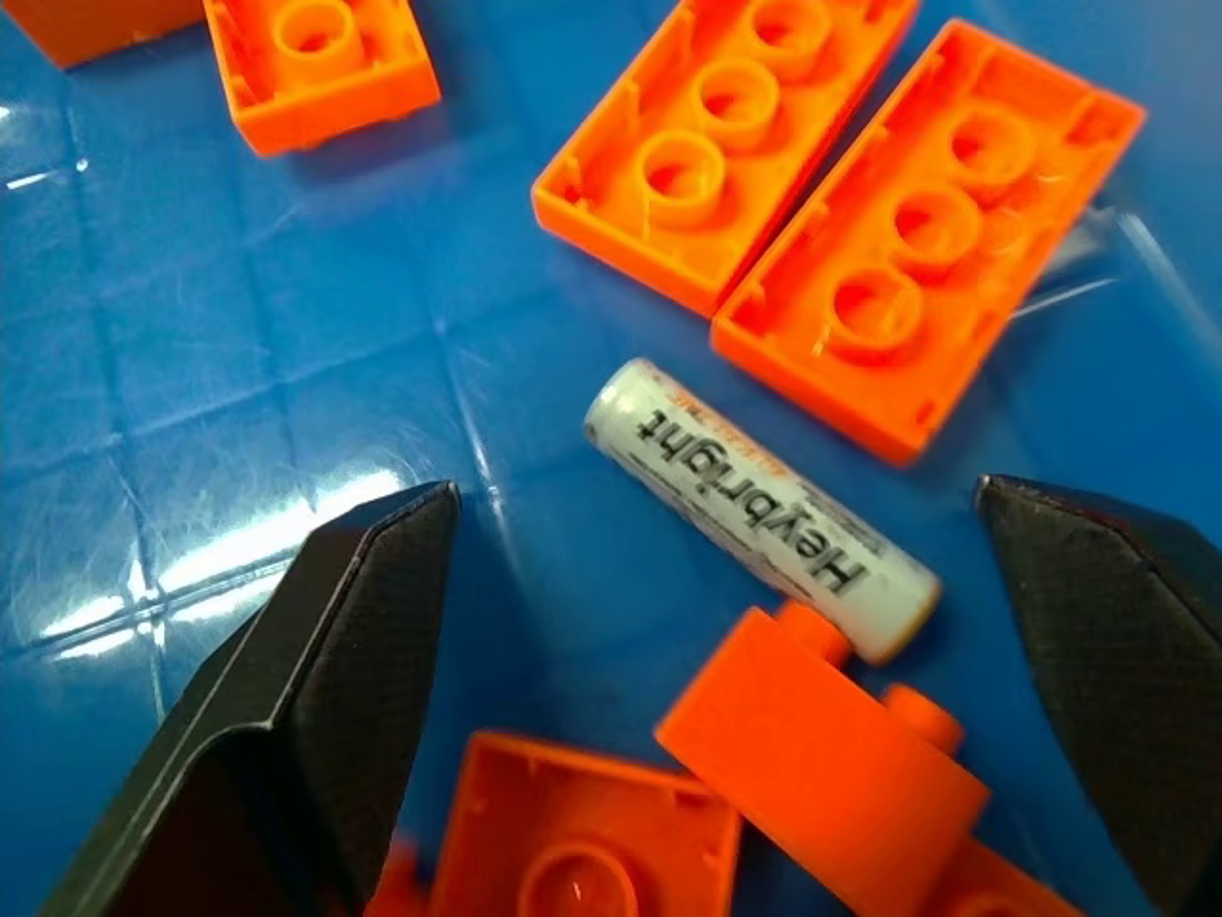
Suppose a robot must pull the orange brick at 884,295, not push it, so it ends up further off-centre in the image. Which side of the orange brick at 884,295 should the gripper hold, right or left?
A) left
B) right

B

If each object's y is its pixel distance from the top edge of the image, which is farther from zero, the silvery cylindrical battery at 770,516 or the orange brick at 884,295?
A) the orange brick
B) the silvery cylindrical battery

B

